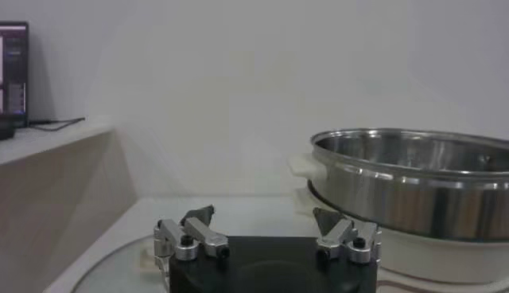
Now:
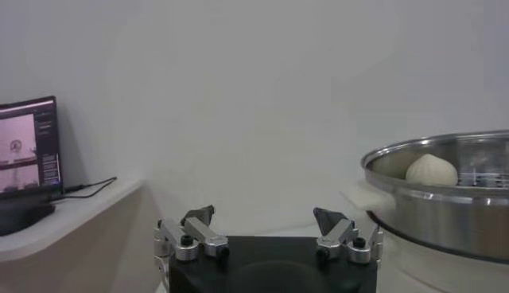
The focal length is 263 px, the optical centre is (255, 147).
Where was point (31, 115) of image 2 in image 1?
[1, 38]
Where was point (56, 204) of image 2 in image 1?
[17, 131]
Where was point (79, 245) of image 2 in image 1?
[39, 180]
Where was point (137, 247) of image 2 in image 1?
[99, 190]
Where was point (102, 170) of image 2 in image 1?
[70, 109]
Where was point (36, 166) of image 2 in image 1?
[1, 91]
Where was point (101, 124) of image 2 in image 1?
[76, 62]
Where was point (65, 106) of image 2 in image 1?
[39, 36]
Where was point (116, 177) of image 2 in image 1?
[84, 118]
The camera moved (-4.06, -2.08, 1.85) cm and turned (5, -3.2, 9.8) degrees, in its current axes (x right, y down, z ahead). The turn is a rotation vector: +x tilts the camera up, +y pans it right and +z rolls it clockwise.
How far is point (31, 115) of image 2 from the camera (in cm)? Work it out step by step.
Match in image 1: (1, 38)
Lens distortion: small
With the camera's turn undone = (1, 38) rotated by (-5, 3.2, -9.8) degrees = (22, 108)
Disparity in x = 22 - 31 = -9 px, too small to triangulate
Depth ≈ 66.7 cm
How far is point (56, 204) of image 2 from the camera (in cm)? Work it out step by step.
Match in image 1: (17, 131)
Lens distortion: small
With the camera's turn undone = (17, 131) rotated by (-5, 3.2, -9.8) degrees = (44, 192)
Disparity in x = 44 - 56 = -12 px
Pixels from centre = 44 - 255 = -211 px
Depth = (focal length · move right - pixels from centre · move ahead) / disparity = (263 · (-4.06) - (-211) · 1.85) / (-12) = (-1067.78 - (-390.35)) / (-12) = -677.43 / (-12) = 56.5 cm
